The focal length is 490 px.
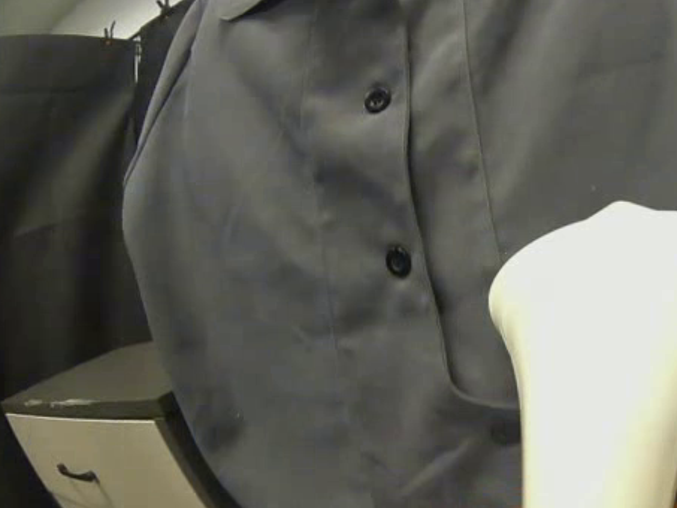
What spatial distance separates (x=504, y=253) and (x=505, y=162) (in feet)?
0.162

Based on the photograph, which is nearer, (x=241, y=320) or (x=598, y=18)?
(x=598, y=18)

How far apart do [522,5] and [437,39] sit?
0.049 m

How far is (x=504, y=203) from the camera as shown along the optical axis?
0.216m

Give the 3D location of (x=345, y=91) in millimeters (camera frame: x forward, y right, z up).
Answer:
(271, -4, 104)

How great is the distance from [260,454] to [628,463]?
27.0 cm

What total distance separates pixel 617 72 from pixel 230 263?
0.824 ft

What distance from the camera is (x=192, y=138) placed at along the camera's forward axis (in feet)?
1.137

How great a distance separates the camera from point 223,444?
0.319m

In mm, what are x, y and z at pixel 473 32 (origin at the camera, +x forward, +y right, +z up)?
(230, 55, 135)

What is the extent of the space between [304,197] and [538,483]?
0.729 ft

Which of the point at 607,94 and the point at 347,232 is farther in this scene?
the point at 347,232

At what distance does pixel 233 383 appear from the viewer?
0.315 metres

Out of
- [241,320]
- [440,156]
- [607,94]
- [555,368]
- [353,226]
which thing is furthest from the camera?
[241,320]

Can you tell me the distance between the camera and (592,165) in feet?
0.631

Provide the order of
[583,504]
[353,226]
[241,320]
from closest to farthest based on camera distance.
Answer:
[583,504]
[353,226]
[241,320]

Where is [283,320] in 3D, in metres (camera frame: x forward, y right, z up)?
(0.292, -0.035, -0.043)

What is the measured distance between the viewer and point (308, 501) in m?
0.290

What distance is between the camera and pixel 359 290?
26.1cm

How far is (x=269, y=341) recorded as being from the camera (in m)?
0.298

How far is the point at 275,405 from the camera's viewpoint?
0.981 ft

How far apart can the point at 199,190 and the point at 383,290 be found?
0.552 feet
